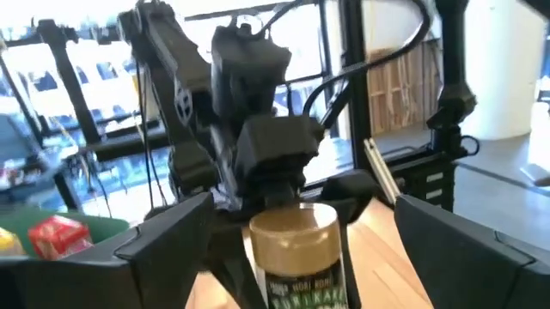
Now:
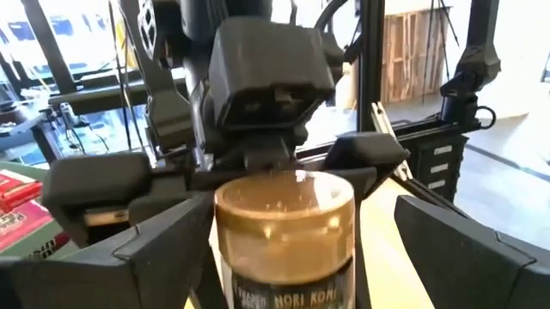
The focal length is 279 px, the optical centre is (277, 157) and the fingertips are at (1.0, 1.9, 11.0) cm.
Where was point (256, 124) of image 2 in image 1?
[270, 175]
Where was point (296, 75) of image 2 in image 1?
[294, 149]
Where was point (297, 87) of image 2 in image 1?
[296, 155]
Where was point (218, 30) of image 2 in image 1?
[245, 122]
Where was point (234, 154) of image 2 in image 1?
[256, 197]
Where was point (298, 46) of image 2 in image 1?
[295, 130]
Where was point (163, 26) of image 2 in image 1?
[196, 105]
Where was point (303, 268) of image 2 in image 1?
[308, 265]
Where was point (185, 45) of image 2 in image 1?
[212, 117]
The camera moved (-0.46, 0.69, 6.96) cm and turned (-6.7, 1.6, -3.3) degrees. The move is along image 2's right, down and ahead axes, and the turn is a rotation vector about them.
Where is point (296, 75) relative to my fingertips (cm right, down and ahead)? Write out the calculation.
Match in image 1: (294, 149)
Lens distortion: small
Without the rotation = (294, 149) rotated by (6.7, -1.6, 3.3) degrees = (288, 117)
Shift in y = 117 - 75 = 42 px
Pixels from centre = 117 - 157 = -40 px
Depth = (focal length * move down - pixels from centre * move ahead) / shift = (279 * 0.69 - (-40) * 6.96) / 42 = (192.51 - (-278.4)) / 42 = 470.91 / 42 = 11.2 cm
Right of the camera = (x - centre x) * depth / focal length = (296 - 277) * 11.2 / 279 = 0.8 cm
Down from the camera = (y - centre y) * depth / focal length = (75 - 157) * 11.2 / 279 = -3.3 cm
From the fingertips = (right, down, depth) - fingertips = (0.8, -3.3, 11.2) - (1.0, 1.9, 11.0) = (-0.2, -5.2, 0.2) cm
Between the fingers? no
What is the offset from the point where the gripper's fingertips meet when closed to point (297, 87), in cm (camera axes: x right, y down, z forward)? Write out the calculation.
Match in image 1: (296, 155)
Lens distortion: small
Without the rotation = (296, 155) rotated by (6.7, -1.6, 3.3) degrees = (289, 123)
Shift in y = 123 - 87 = 36 px
Pixels from centre = 123 - 157 = -34 px
Depth = (focal length * move down - pixels from centre * move ahead) / shift = (279 * 0.69 - (-34) * 6.96) / 36 = (192.51 - (-236.64)) / 36 = 429.15 / 36 = 11.9 cm
Right of the camera = (x - centre x) * depth / focal length = (297 - 277) * 11.9 / 279 = 0.9 cm
Down from the camera = (y - centre y) * depth / focal length = (87 - 157) * 11.9 / 279 = -3.0 cm
From the fingertips = (right, down, depth) - fingertips = (0.9, -3.0, 11.9) - (1.0, 1.9, 11.0) = (-0.1, -4.9, 0.9) cm
Between the fingers? no
